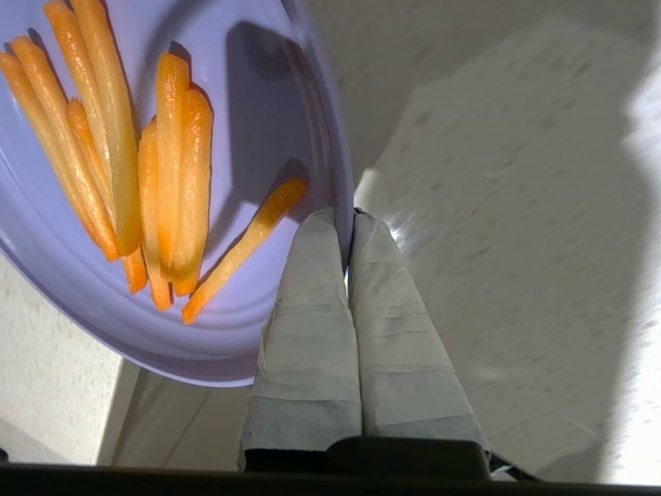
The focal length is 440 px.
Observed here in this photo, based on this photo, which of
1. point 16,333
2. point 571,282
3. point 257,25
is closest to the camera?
point 257,25

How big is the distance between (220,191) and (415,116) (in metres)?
0.073

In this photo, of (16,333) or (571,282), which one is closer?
(571,282)

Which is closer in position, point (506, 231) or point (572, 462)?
point (506, 231)

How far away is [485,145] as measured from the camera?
15.3 cm

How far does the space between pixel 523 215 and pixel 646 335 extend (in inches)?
2.82

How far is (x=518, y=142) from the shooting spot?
0.491ft

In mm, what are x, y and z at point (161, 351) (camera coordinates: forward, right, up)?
(197, -77, -47)

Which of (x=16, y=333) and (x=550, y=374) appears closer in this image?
(x=550, y=374)

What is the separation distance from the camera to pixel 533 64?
13.7 cm

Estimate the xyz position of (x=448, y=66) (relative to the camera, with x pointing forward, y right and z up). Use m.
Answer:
(0.142, 0.037, 0.057)

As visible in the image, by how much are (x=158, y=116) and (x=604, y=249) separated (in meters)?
0.161

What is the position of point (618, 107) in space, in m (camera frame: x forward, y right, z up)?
(0.137, 0.086, 0.042)

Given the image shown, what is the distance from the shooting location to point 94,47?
0.475 ft

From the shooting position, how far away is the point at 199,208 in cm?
15.8

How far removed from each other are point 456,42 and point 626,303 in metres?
0.115

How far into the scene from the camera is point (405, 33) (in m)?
0.140

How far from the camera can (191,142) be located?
145 mm

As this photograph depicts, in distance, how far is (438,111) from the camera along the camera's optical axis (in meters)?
0.151

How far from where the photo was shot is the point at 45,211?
199 millimetres

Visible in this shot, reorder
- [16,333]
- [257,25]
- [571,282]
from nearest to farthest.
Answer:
[257,25]
[571,282]
[16,333]

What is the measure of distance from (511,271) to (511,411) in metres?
0.085
